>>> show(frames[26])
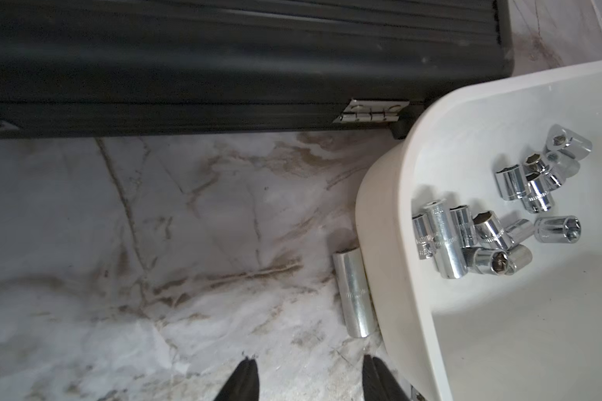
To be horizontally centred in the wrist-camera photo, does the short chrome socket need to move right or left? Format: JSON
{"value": "left"}
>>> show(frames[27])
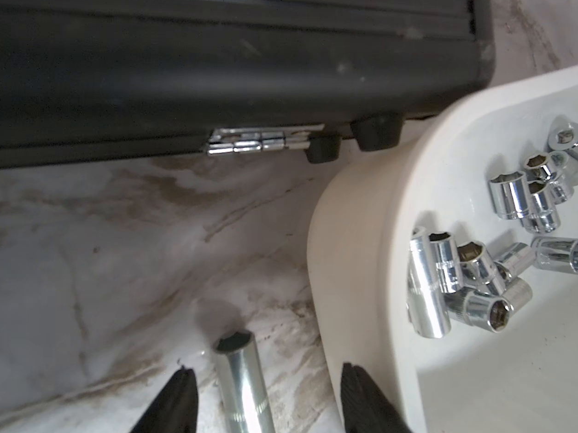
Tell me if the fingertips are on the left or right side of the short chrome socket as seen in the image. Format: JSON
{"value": "left"}
